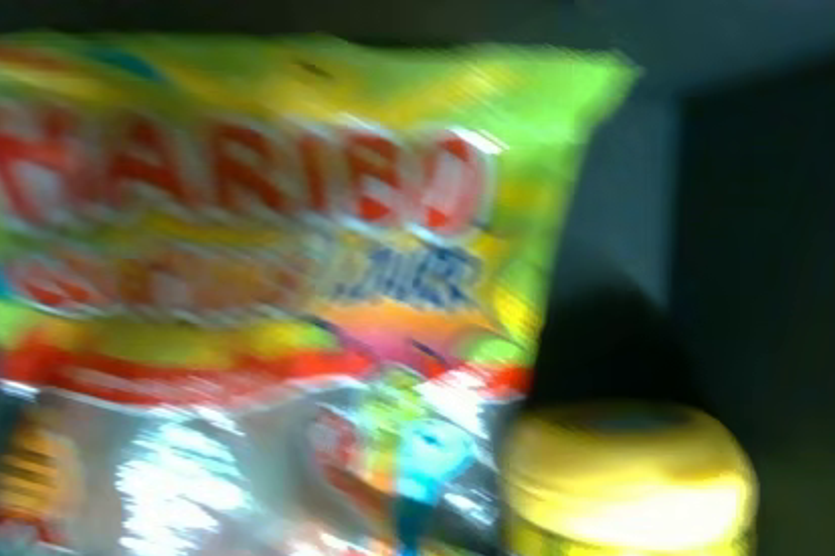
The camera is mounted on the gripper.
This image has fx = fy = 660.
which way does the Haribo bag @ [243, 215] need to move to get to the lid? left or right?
Right
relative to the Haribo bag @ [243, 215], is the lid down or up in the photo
Down
